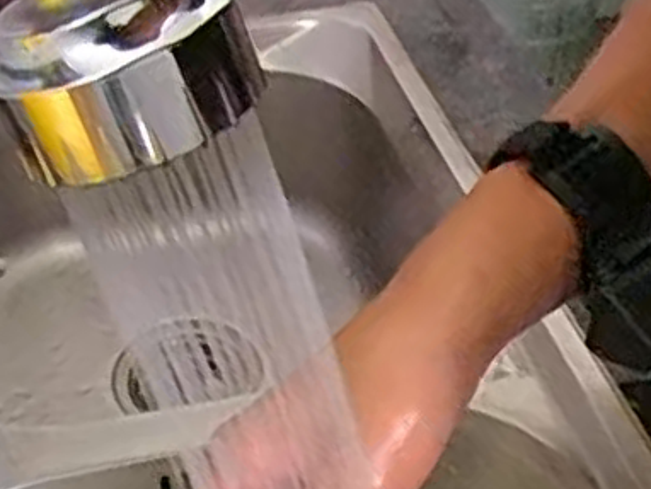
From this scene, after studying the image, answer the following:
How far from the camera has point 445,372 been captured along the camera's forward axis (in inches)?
14.37

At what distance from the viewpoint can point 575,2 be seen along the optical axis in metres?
1.949

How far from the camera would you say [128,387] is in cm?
73.3

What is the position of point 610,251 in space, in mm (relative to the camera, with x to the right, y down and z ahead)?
(109, 3, 393)

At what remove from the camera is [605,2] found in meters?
1.955

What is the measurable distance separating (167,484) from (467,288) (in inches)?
8.39

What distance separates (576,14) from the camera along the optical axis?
1956 millimetres

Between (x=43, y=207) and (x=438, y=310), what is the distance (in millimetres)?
526

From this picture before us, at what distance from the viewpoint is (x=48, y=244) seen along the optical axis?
79.9 centimetres

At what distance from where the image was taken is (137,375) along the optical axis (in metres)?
0.741

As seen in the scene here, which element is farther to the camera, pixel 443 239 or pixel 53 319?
pixel 53 319

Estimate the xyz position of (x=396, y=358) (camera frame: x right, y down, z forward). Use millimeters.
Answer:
(25, 41, 363)

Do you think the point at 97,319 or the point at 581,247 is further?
the point at 97,319

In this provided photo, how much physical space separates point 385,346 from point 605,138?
0.120 metres

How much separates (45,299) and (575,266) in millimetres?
501

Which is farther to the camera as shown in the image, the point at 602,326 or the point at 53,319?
the point at 53,319

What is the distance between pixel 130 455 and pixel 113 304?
317mm

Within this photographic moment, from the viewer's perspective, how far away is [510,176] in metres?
0.392

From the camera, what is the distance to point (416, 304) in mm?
369

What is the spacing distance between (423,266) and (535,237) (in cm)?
4.4

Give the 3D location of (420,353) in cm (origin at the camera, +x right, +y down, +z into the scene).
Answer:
(3.4, 3.9, 36.4)
